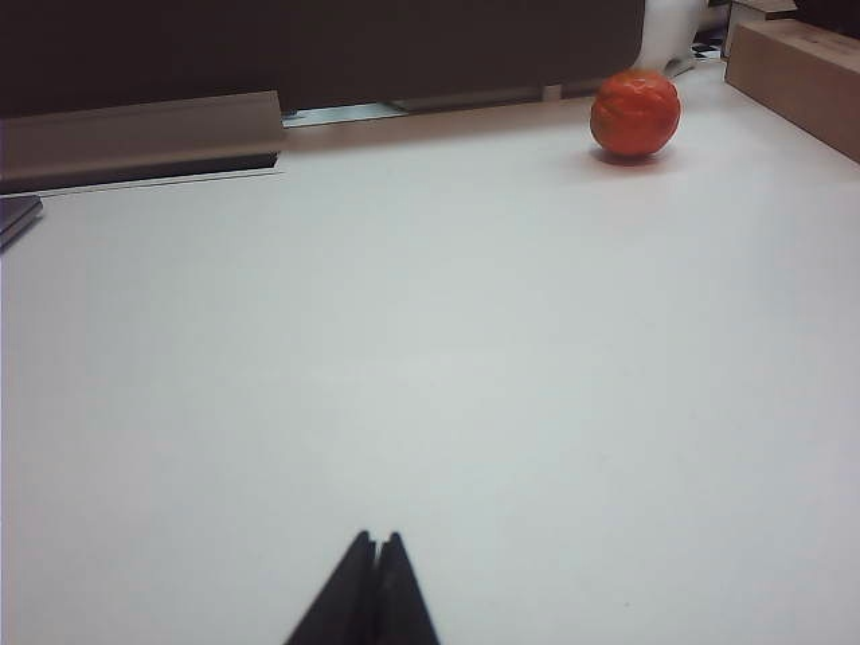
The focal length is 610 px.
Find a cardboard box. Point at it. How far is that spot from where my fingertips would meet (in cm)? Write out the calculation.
Where the fingertips would meet: pixel (380, 558), depth: about 9.6 cm
Cardboard box: pixel (798, 69), depth: about 60.1 cm
Forward = object depth - fingertip depth = 60.1 - 9.6 = 50.5 cm
Right of the fingertips: about 36.3 cm
Down from the fingertips: about -28.4 cm
Total distance = sqrt(forward^2 + right^2 + down^2) = sqrt(50.5^2 + 36.3^2 + (-28.4)^2) = 68.4 cm
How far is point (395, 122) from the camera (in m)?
0.736
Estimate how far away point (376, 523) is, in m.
0.260
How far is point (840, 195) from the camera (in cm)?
47.8
